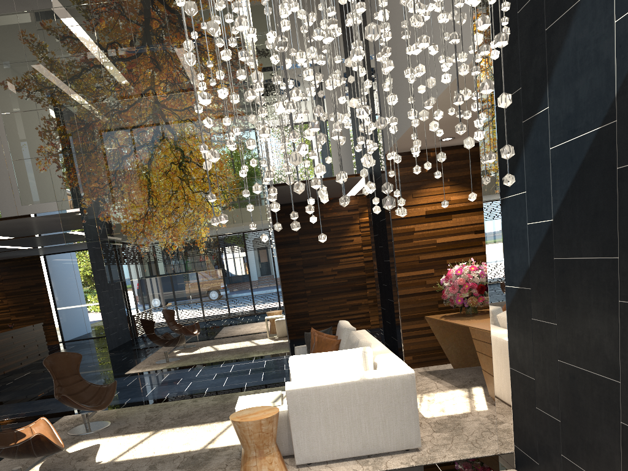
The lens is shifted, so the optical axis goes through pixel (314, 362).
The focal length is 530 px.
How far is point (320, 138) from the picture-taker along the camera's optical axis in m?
1.71

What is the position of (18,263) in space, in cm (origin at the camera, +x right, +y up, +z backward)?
(-914, 306, -1634)

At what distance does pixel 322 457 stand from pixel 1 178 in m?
6.75

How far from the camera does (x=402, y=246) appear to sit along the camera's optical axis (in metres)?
6.87

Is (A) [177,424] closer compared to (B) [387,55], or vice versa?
(B) [387,55]

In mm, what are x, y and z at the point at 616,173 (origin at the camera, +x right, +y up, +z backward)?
(1270, 795, -2220)

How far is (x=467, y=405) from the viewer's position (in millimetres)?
5327

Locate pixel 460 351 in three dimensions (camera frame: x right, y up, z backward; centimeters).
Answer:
(189, 15, -682)

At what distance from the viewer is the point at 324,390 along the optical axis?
13.6 feet

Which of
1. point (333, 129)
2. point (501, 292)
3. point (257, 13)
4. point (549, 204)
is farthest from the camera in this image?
point (257, 13)

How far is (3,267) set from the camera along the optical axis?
16.4 meters

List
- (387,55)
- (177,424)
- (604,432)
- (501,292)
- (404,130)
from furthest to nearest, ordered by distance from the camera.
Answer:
(177,424), (404,130), (501,292), (604,432), (387,55)

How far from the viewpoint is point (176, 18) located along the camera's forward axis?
663cm

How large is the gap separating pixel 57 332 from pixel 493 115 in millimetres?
16418

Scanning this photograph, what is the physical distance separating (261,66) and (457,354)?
449cm

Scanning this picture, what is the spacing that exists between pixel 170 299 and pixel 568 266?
21.5 ft

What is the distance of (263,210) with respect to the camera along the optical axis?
7.13 meters

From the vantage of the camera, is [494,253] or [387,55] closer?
[387,55]

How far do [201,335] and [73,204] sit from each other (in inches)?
100

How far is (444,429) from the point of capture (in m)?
4.71

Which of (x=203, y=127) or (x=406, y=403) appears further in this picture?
(x=203, y=127)

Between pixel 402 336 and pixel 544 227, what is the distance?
4.23 m

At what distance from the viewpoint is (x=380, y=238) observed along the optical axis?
25.1 ft
